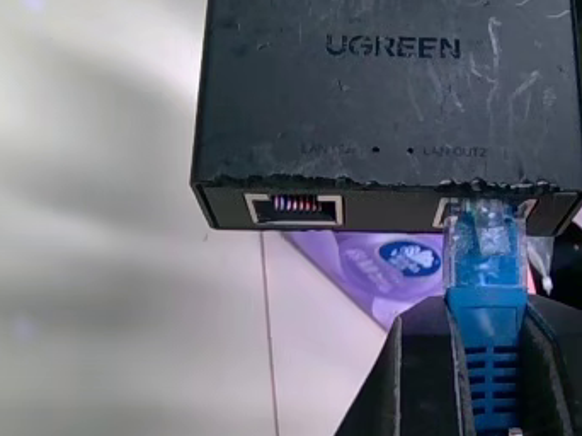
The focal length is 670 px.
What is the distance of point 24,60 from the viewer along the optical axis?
0.225 meters

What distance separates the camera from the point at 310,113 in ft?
0.336

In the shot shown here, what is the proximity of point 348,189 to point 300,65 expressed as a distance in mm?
21

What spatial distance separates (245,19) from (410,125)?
3.1cm

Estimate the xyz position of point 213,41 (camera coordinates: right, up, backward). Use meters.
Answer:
(-0.012, 0.027, -0.108)

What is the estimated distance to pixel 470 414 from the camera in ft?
0.221

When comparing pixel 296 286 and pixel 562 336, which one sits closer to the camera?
pixel 562 336

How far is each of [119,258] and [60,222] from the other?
25 millimetres

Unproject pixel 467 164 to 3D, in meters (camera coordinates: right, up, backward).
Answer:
(0.026, 0.008, -0.098)

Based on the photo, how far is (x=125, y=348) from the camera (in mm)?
219

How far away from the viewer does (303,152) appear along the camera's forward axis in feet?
0.328

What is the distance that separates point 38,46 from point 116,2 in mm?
51

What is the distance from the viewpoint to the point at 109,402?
206 millimetres

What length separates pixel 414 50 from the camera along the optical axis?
0.348 feet

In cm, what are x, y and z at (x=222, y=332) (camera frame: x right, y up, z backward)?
(-2.7, -4.6, -26.8)

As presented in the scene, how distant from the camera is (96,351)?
0.209 metres

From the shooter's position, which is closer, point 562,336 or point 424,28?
point 562,336

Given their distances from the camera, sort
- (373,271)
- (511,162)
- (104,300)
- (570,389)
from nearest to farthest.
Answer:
(570,389)
(511,162)
(104,300)
(373,271)

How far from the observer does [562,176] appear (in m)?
0.095

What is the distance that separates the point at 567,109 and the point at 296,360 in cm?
23.3

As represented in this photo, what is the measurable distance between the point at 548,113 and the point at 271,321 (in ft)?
0.718

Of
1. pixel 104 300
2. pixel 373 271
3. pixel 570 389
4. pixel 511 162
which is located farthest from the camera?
pixel 373 271

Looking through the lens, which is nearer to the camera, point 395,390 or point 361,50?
point 395,390
